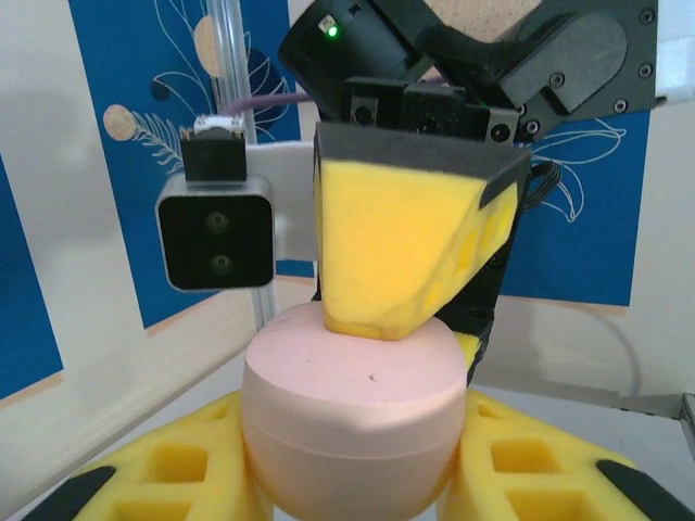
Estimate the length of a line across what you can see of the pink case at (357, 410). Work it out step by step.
True size ~ 3.6 cm
Edges: (242, 410), (464, 410)
Size in pixels = 464 - 242 = 222 px
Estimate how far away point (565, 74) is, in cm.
17.7
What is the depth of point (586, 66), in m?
0.176
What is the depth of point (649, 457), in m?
0.498
